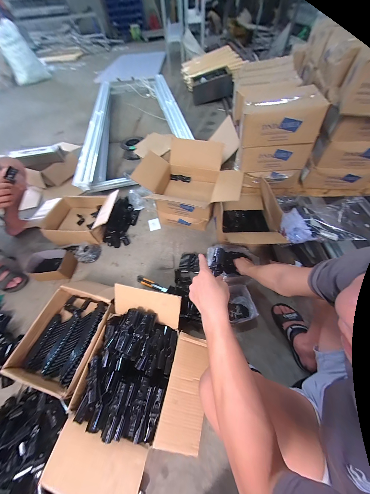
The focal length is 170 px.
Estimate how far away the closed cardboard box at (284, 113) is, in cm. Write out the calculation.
Opposite edges: (240, 119), (326, 113)
Actual size ≈ 41.0 cm
Apparent size = √((326 - 240)² + (119 - 113)²) = 86 px
Distance = focal length · actual size / apparent size = 170 · 41.0 / 86 = 81.0 cm
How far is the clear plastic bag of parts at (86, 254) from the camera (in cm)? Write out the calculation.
Opposite edges: (75, 253), (101, 253)
Actual size ≈ 15.5 cm
Apparent size = 101 - 75 = 26 px
Distance = focal length · actual size / apparent size = 170 · 15.5 / 26 = 101.3 cm
